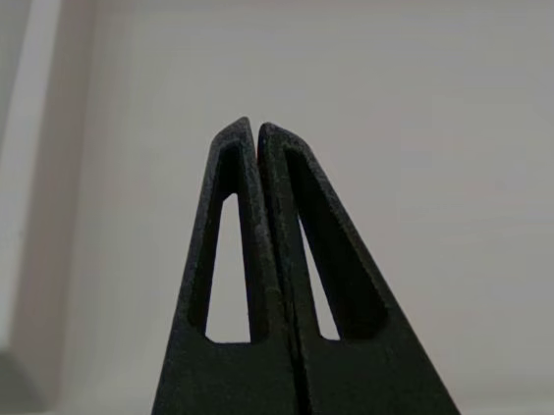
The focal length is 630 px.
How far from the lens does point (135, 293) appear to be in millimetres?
274

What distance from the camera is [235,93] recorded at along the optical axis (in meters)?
0.340

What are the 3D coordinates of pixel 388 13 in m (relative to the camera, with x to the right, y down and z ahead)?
(0.066, -0.118, 0.382)

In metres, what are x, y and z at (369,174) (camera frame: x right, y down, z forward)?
(0.044, -0.017, 0.317)

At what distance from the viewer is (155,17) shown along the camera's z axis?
1.210 ft

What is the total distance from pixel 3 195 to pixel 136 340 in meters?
0.081

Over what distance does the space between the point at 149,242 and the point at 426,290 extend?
125 millimetres

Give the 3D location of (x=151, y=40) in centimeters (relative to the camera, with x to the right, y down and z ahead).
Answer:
(-7.4, -9.8, 35.7)

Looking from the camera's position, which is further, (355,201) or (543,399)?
(355,201)

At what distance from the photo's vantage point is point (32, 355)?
0.226m

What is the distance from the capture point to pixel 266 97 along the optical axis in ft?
1.113

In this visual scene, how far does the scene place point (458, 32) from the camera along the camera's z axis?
0.375 meters

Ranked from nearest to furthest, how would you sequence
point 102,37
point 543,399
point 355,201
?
point 543,399 → point 355,201 → point 102,37

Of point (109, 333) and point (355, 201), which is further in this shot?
point (355, 201)

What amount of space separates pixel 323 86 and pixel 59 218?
6.28 inches

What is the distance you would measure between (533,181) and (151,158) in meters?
0.189

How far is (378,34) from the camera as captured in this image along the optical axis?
37.1 cm

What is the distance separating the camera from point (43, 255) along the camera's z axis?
248 mm

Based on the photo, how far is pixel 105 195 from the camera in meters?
0.300

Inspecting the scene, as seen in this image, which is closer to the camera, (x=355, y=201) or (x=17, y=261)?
(x=17, y=261)

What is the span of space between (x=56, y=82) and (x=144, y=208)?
0.237ft

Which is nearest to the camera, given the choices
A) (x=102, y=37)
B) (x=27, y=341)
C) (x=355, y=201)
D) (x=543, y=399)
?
(x=27, y=341)

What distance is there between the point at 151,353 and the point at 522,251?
0.563 ft
